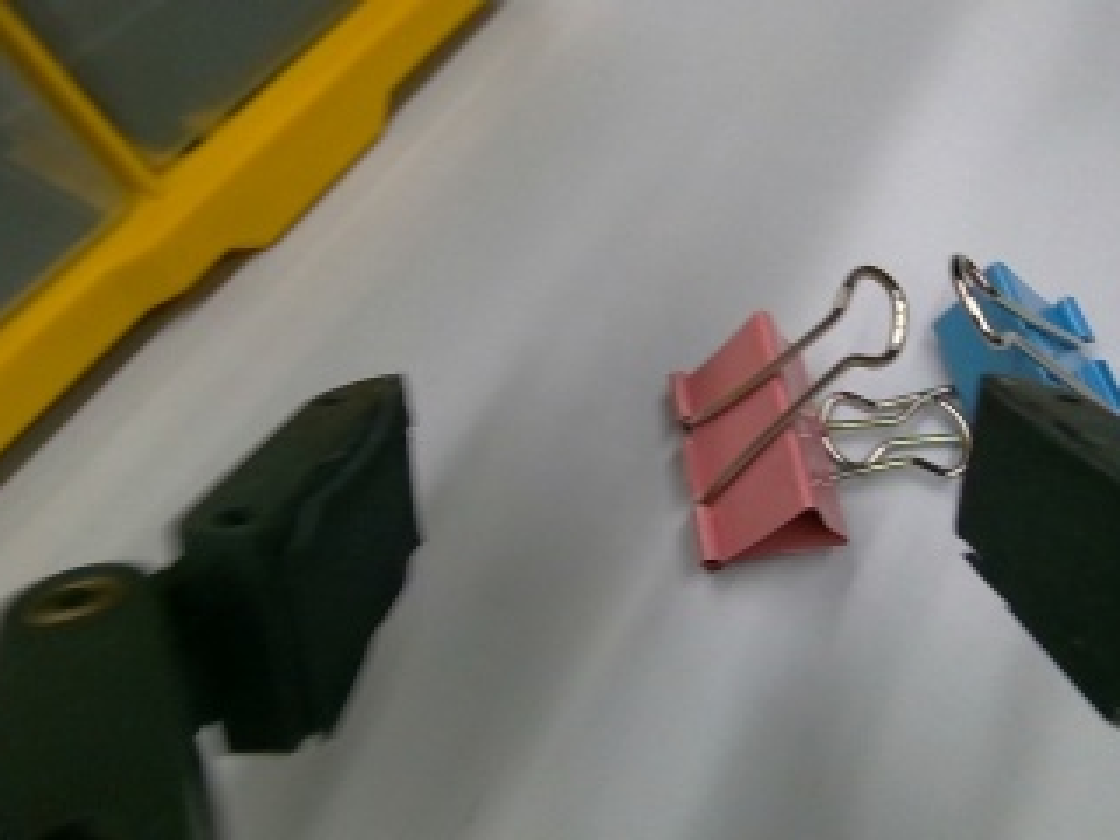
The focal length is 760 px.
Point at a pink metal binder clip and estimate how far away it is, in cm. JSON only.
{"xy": [768, 463], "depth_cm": 13.2}
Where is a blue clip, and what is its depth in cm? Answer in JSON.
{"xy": [1023, 337], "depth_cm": 13.1}
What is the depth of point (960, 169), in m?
0.19
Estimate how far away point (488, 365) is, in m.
0.17
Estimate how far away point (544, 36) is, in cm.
23.6
